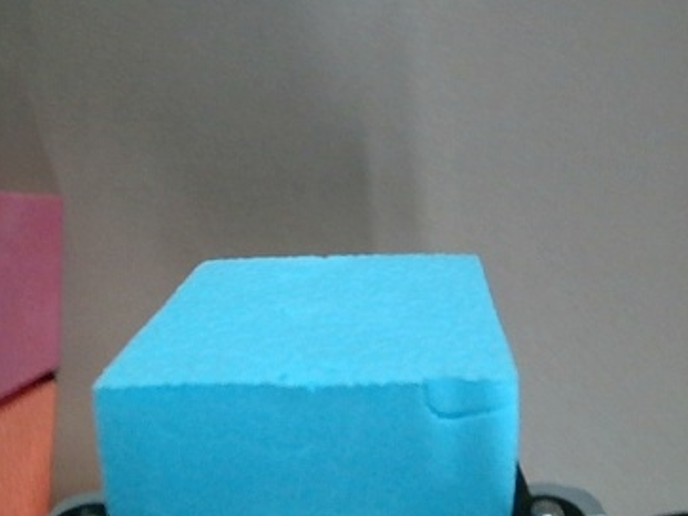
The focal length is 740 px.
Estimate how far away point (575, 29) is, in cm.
27.6
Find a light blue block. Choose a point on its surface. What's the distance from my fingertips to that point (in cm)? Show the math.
Where the fingertips would meet: pixel (339, 439), depth ≈ 16.4 cm
Light blue block: pixel (309, 416), depth ≈ 10.2 cm
Ahead = object depth - fingertip depth = 10.2 - 16.4 = -6.2 cm
Right of the fingertips ≈ 0.0 cm
Down from the fingertips ≈ -2.6 cm
Total distance = sqrt(ahead^2 + right^2 + down^2) = sqrt((-6.2)^2 + 0.0^2 + (-2.6)^2) = 6.7 cm
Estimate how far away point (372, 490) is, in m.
0.104
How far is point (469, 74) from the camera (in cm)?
27.3
